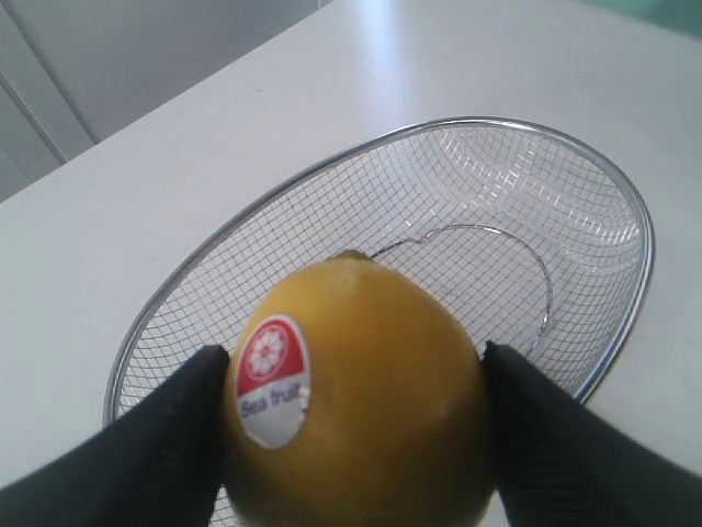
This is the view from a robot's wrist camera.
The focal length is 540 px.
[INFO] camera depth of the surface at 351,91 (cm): 52.4
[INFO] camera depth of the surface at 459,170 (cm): 36.9
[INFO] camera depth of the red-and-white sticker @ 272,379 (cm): 9.4
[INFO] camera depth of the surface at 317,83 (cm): 54.4
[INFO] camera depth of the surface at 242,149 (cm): 48.9
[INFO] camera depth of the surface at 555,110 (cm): 45.2
